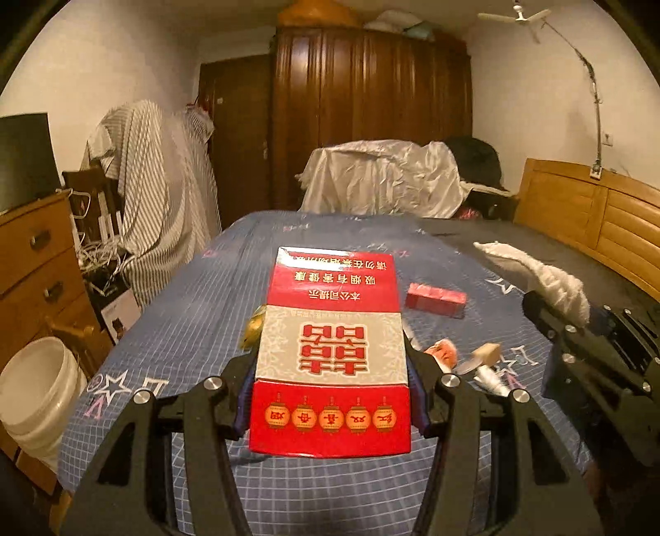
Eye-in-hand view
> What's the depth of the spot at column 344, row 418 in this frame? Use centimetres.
8.2 centimetres
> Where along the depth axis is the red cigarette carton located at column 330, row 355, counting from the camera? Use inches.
3.8 inches
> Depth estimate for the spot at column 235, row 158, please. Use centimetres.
243.2 centimetres
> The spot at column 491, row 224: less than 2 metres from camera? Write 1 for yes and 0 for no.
1
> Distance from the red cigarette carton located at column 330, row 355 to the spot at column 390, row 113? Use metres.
2.427 metres
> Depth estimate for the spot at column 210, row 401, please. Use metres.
0.069 metres
